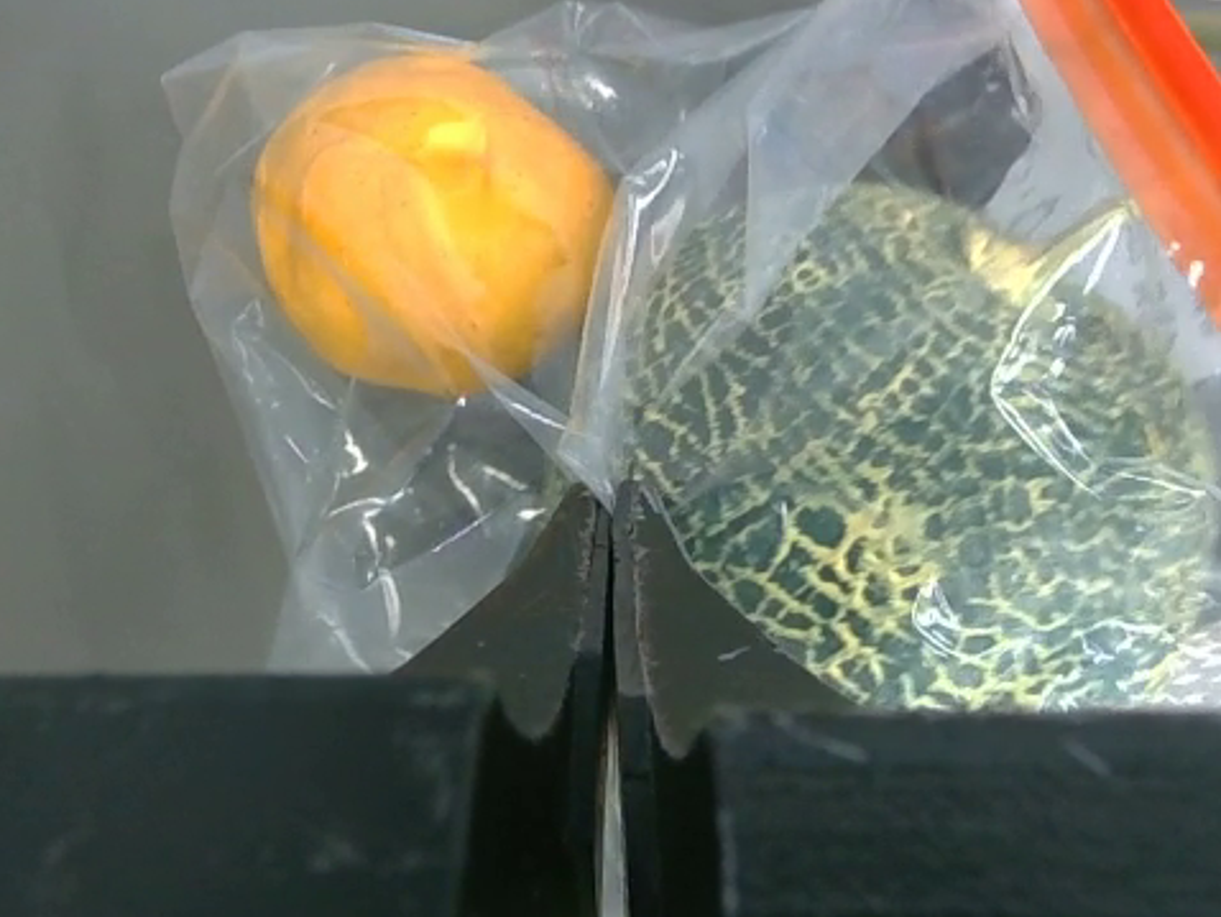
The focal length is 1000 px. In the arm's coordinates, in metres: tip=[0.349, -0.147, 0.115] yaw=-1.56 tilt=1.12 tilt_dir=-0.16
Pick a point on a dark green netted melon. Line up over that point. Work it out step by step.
Dark green netted melon: at (936, 468)
Where the gripper would land: (482, 544)
Offset right in the image ≈ 0.037 m
Offset up in the image ≈ 0.004 m
Image right, in the arm's axes = (cos(yaw), sin(yaw)) = (cos(-1.56), sin(-1.56)) = (0.011, -1.000)
Image up, in the arm's axes = (-sin(yaw), cos(yaw)) = (1.000, 0.011)
Move = offset right × image right + offset up × image up = 0.037 × (0.011, -1.000) + 0.004 × (1.000, 0.011) = (0.004, -0.037) m
New position = tip + move = (0.349, -0.147) + (0.004, -0.037) = (0.353, -0.184) m
Distance to move = √(0.004² + (-0.037)²) = 0.037 m
Lined up before moving (within 0.02 m)? 0.037 ≥ 0.02, so no
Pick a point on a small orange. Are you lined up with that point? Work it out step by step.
Small orange: at (430, 213)
Where the gripper would land: (482, 544)
Offset right in the image ≈ -0.024 m
Offset up in the image ≈ 0.055 m
Image right, in the arm's axes = (cos(yaw), sin(yaw)) = (cos(-1.56), sin(-1.56)) = (0.011, -1.000)
Image up, in the arm's axes = (-sin(yaw), cos(yaw)) = (1.000, 0.011)
Move = offset right × image right + offset up × image up = -0.024 × (0.011, -1.000) + 0.055 × (1.000, 0.011) = (0.055, 0.025) m
New position = tip + move = (0.349, -0.147) + (0.055, 0.025) = (0.404, -0.122) m
Distance to move = √(0.055² + 0.025²) = 0.060 m
Lined up (within 0.02 m)? 0.060 ≥ 0.02, so no
